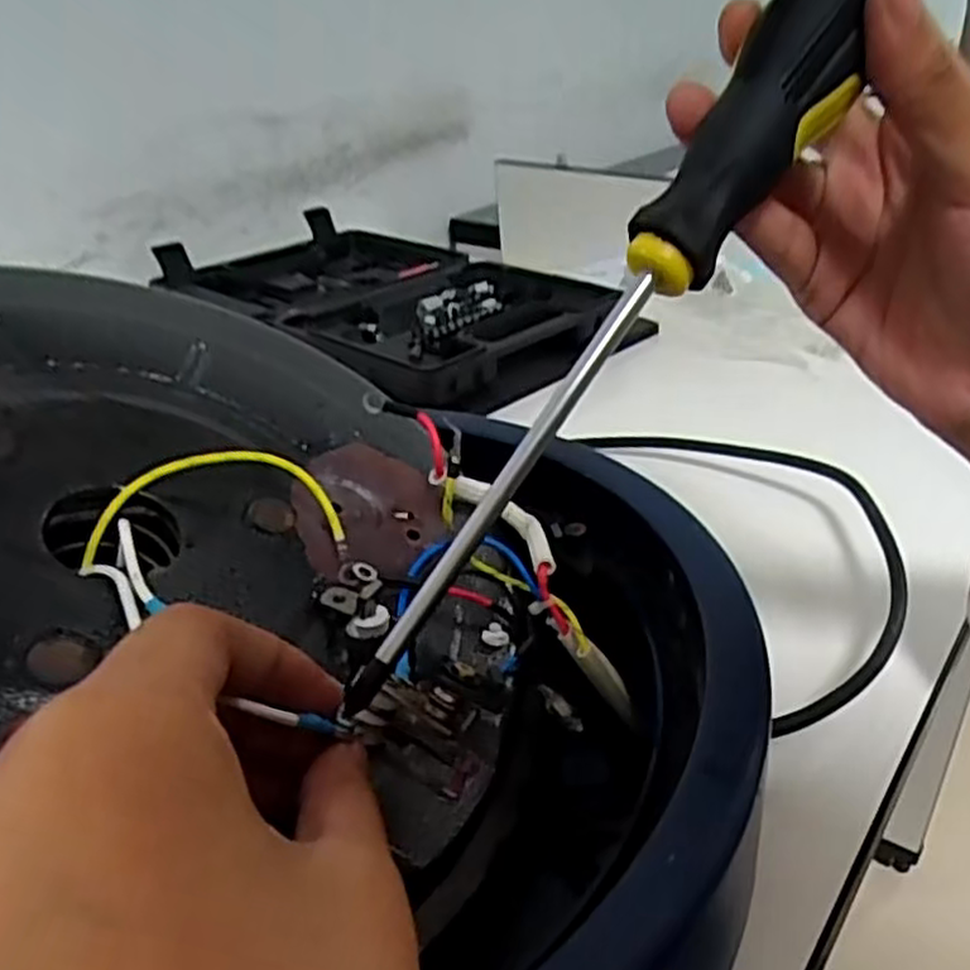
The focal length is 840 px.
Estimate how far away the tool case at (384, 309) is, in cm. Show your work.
Endpoints: (151, 248), (572, 366)
Real span ≈ 35.5 cm
Span in pixels = √((572 − 151)² + (366 − 248)²) = 437 px
Depth = focal length × real span ÷ span in pixels = 840 × 35.5 ÷ 437 = 68.2 cm
